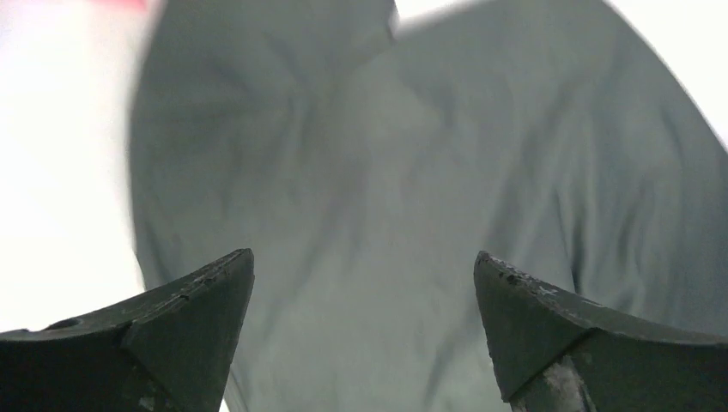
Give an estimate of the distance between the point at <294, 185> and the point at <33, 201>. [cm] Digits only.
15.5
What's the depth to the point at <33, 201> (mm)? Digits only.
219
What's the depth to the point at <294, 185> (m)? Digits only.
0.254
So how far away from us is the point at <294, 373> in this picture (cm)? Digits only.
27.1
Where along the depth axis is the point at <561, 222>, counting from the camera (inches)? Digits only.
12.2
